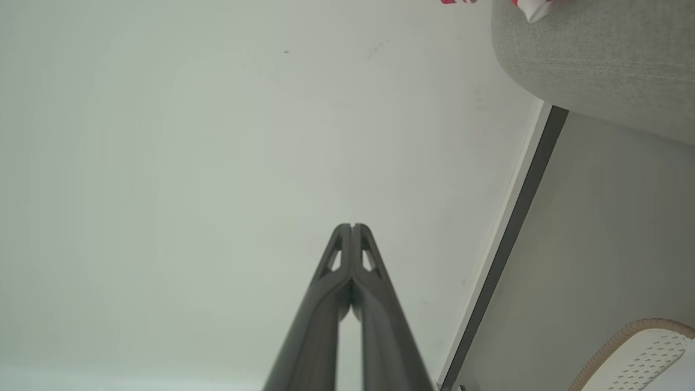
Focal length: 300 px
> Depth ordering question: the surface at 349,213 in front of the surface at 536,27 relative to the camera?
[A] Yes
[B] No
B
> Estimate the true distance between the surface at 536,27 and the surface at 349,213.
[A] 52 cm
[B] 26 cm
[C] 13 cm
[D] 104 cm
A
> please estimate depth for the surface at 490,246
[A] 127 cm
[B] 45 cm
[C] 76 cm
C
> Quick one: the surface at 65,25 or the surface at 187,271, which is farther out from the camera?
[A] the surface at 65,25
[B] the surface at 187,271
B
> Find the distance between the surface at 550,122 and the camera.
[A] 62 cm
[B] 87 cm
A
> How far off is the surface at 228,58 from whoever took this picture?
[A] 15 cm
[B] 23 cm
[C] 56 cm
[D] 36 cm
C
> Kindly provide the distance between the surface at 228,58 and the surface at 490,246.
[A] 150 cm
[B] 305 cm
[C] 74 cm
C
